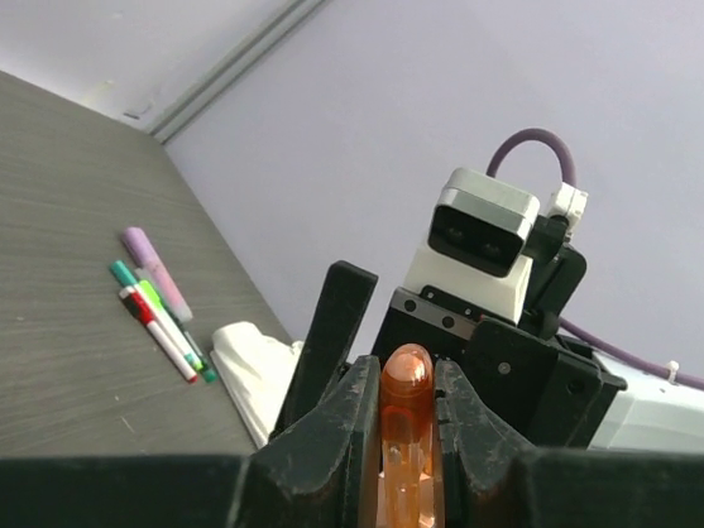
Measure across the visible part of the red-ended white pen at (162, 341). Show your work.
Real size ≈ 11.0 cm
Opposite edges: (123, 288), (193, 381)
Size in pixels = √((193 - 123)² + (381 - 288)²) = 116 px
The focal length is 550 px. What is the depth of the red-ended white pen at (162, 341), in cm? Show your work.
Depth = focal length × real size / size in pixels = 550 × 11.0 / 116 = 52.2 cm
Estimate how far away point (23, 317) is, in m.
0.408
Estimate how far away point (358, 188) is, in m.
0.811
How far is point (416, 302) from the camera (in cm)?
26.1
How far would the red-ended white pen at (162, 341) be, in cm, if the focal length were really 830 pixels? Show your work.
Depth = focal length × real size / size in pixels = 830 × 11.0 / 116 = 78.7 cm
